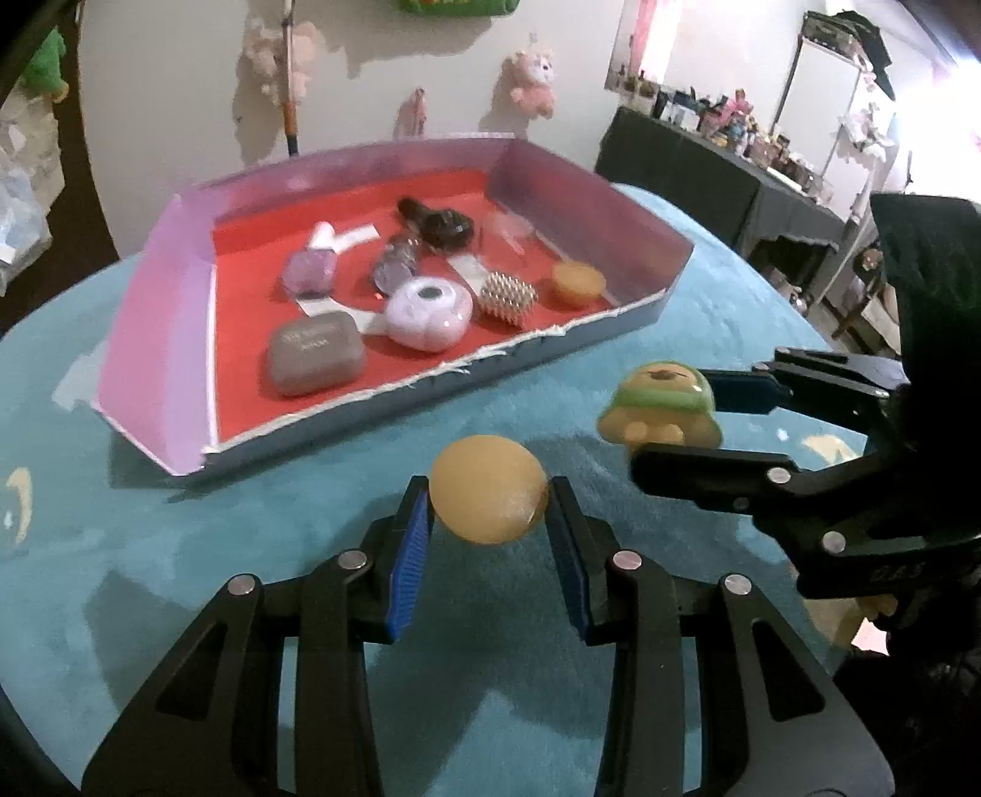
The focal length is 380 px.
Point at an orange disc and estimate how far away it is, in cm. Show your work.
Position in the image: (488, 488)
Edge pixels: (428, 490), (548, 490)
Span in the image = 548 - 428 = 120 px
True span: about 3.7 cm
Depth = focal length * true span / span in the image = 380 * 3.7 / 120 = 11.7 cm
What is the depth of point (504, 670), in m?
0.114
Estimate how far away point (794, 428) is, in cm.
20.8
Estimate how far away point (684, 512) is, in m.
0.163
